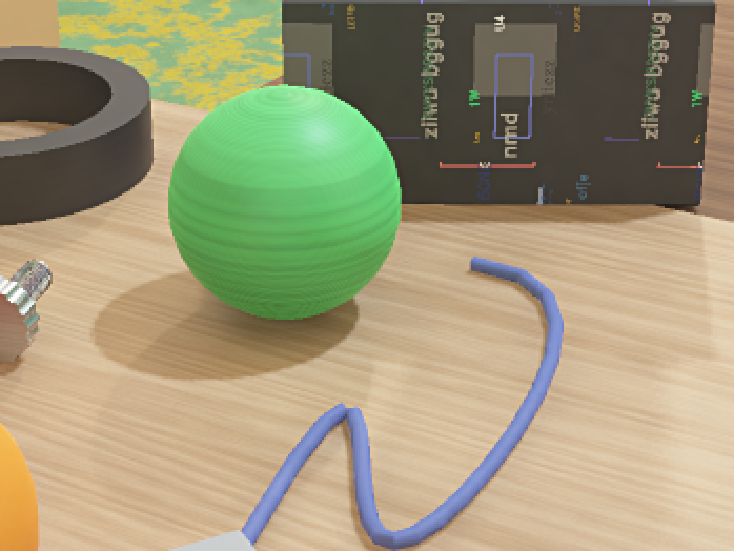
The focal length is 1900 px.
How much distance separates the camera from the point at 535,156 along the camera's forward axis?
609 millimetres

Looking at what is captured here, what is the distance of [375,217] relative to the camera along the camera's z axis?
1.707ft

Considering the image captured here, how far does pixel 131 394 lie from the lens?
1.675ft

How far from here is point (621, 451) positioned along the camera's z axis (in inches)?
19.08

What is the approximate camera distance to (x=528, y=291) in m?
0.56

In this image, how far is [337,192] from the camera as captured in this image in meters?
0.51

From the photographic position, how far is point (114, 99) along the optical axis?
63.7cm

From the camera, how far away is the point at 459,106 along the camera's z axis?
0.60 meters

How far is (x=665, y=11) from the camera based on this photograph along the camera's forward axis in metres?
0.59
